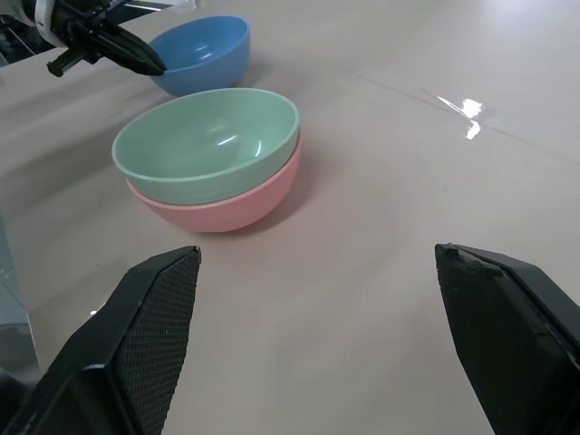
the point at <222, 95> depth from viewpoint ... 31 cm
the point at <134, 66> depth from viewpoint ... 37 cm
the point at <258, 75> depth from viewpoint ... 43 cm
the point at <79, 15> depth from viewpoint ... 33 cm
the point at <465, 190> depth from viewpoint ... 26 cm
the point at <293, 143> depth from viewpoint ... 24 cm
